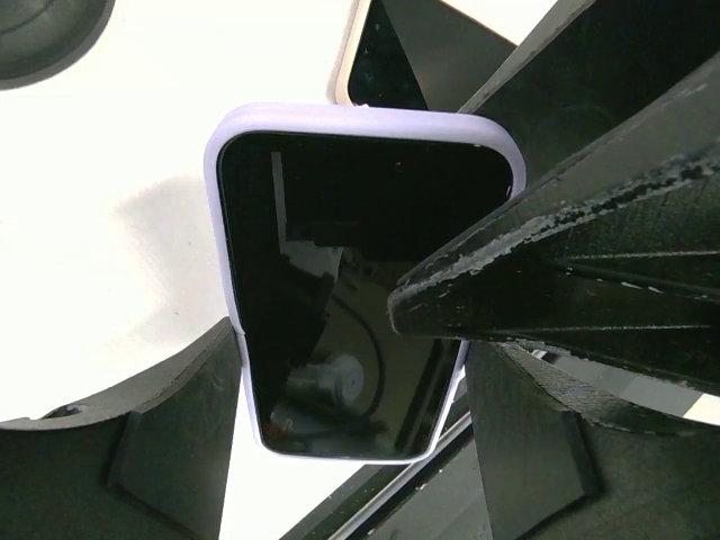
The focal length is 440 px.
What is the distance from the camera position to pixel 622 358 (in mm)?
89

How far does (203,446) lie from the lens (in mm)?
103

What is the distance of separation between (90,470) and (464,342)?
0.104 meters

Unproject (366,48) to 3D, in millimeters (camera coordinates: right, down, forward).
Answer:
(2, -111, 213)

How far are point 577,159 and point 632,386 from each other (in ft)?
1.063

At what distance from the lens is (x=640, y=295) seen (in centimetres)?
8.2

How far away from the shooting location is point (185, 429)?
93 millimetres

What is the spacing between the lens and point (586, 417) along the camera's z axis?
6.9 centimetres

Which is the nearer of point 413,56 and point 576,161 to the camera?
point 576,161

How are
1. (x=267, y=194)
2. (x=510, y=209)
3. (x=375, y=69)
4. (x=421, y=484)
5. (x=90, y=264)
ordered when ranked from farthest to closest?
(x=421, y=484) > (x=375, y=69) > (x=90, y=264) > (x=267, y=194) > (x=510, y=209)

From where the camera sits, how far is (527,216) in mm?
76

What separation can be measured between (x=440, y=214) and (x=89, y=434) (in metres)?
0.086

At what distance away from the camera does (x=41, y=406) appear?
0.186 meters

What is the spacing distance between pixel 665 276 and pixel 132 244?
7.60 inches

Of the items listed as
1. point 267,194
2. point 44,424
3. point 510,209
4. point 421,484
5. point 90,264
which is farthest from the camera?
point 421,484

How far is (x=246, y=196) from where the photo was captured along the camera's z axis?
0.106 meters

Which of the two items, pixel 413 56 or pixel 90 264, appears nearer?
pixel 90 264

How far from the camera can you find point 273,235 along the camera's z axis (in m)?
0.114

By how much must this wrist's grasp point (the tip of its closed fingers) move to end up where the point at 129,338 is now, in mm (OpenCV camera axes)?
(-102, 10, 47)

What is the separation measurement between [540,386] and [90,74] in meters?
0.202

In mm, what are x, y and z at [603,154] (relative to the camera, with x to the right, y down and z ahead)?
(38, -19, 69)

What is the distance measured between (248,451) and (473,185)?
18.4 centimetres

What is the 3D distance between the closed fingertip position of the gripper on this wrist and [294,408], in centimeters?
4.2

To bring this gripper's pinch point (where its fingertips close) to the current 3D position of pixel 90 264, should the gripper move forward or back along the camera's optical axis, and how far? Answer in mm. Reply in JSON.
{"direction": "forward", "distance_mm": 37}

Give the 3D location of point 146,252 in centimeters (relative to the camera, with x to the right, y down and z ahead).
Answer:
(-9.6, -1.1, 19.5)

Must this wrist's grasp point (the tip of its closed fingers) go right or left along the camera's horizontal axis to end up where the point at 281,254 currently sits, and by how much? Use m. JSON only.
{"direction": "left", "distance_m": 0.020}

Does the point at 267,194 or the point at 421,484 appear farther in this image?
the point at 421,484
